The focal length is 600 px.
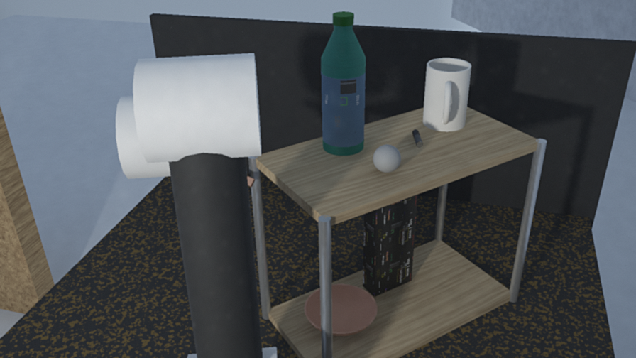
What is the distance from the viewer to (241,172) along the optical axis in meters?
0.625

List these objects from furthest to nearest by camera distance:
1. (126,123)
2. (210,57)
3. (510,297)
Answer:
(510,297)
(126,123)
(210,57)

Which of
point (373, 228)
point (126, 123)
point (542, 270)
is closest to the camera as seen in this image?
point (126, 123)

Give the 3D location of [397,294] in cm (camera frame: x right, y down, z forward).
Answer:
(14.6, 21.0, 109.9)

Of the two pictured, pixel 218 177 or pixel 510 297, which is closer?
pixel 218 177

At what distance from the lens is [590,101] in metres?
1.209

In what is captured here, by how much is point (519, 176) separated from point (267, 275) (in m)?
0.634

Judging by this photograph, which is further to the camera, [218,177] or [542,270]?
[542,270]

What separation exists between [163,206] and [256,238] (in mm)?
496

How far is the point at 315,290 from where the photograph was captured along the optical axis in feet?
3.503

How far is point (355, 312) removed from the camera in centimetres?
105.3

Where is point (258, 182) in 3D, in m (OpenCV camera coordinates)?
(-0.093, 0.005, 0.932)

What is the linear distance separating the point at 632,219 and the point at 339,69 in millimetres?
2149

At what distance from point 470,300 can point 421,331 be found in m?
0.126

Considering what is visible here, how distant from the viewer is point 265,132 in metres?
1.458

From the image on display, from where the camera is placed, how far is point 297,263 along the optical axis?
121.0 centimetres

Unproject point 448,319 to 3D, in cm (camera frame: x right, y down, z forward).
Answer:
(22.4, 24.3, 103.9)

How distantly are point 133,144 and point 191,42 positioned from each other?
0.739 meters

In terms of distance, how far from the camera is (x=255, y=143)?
584 millimetres

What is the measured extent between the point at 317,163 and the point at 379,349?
0.330 metres

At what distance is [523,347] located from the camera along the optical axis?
99.9 centimetres

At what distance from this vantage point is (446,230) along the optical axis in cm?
129.8

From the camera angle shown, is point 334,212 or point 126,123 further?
point 334,212
